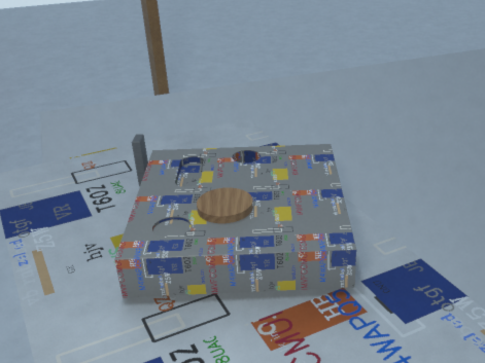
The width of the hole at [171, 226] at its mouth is 0.036 m.
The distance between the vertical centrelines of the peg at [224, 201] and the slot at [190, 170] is 0.092 m.
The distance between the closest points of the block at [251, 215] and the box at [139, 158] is 0.010 m.
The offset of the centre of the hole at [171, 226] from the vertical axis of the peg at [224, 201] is 0.057 m.
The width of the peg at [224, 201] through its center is 0.054 m.
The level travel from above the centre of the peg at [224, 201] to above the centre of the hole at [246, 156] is 0.114 m.
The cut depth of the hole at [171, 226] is 0.003 m.
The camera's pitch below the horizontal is 29 degrees.
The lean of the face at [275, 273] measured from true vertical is 0 degrees.
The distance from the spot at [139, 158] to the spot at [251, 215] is 0.194 m.
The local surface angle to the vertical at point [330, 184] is 90 degrees.
